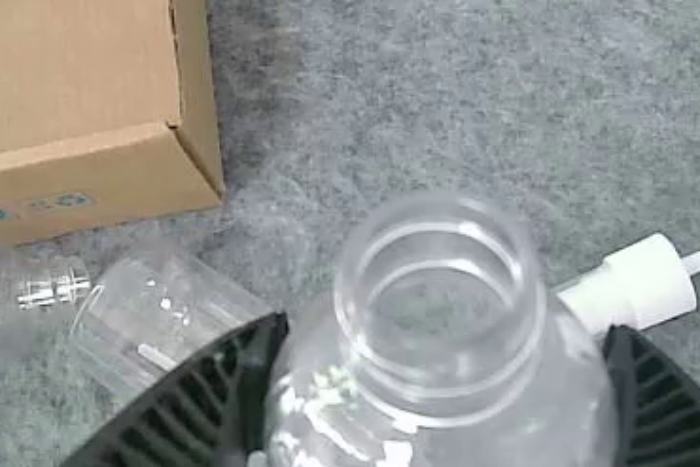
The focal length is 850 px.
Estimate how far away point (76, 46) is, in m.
0.313
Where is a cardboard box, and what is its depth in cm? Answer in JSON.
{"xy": [55, 116], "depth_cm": 30.2}
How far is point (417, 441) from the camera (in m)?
0.108
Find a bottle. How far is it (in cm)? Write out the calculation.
Location: (437, 437)
Edges: (267, 427), (613, 427)
Span in pixels = 613 - 267 = 346 px
Physical span ~ 4.6 cm
Distance = focal length * physical span / span in pixels = 850 * 4.6 / 346 = 11.3 cm
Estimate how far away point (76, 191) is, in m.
0.244
